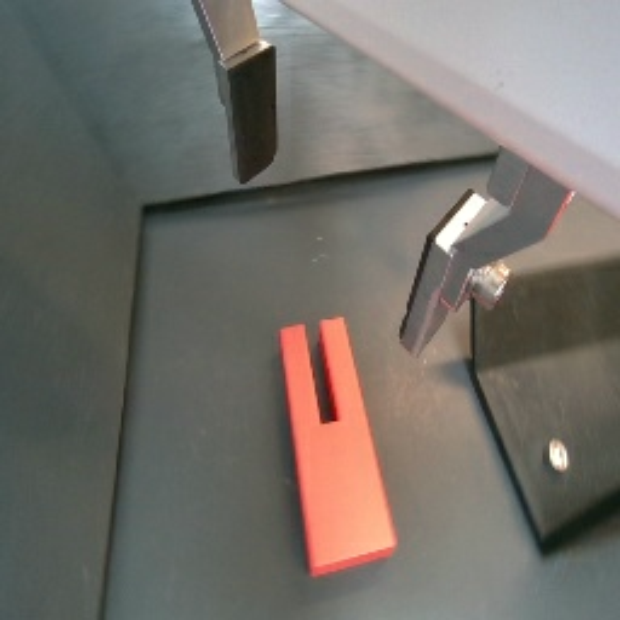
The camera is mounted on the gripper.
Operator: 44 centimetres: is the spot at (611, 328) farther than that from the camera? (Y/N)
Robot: N
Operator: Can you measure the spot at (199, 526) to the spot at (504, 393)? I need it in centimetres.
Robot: About 17.7 centimetres
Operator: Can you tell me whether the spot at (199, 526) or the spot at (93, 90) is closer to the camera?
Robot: The spot at (199, 526)
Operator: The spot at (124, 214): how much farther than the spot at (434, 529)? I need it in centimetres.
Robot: About 7.9 centimetres
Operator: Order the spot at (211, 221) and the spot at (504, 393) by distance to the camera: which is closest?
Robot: The spot at (504, 393)
